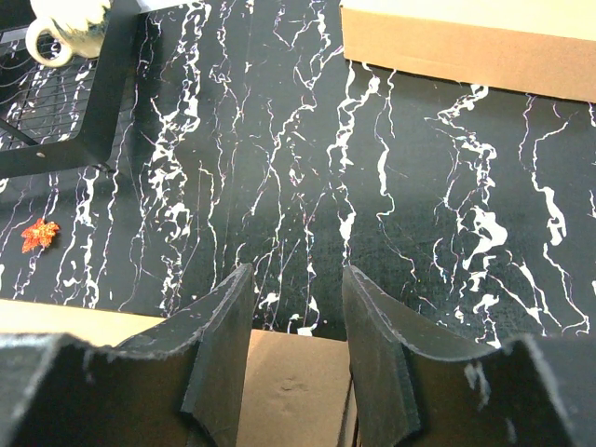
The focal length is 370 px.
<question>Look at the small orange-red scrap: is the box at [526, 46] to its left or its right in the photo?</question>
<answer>right</answer>
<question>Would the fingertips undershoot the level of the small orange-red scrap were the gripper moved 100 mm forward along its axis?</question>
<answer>Yep.</answer>
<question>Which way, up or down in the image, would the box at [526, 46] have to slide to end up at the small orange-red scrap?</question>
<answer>down</answer>
